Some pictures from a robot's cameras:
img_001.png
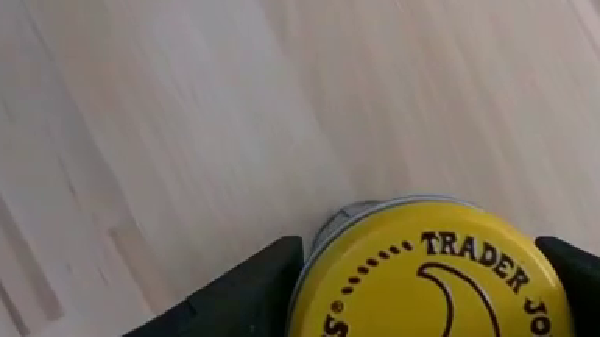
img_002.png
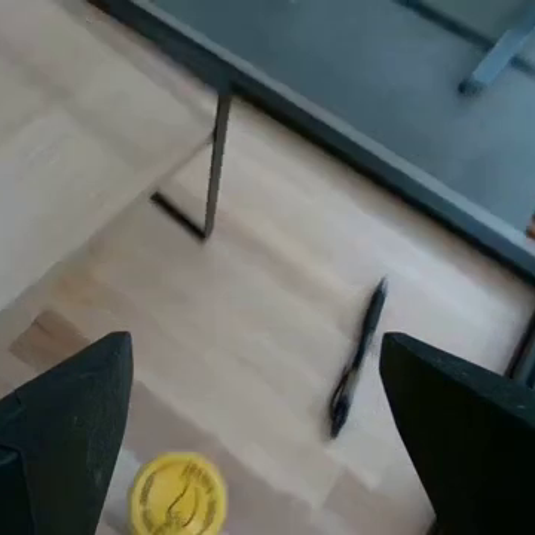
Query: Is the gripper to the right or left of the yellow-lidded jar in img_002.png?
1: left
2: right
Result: 2
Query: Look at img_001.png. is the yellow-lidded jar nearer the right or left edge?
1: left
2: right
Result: 2
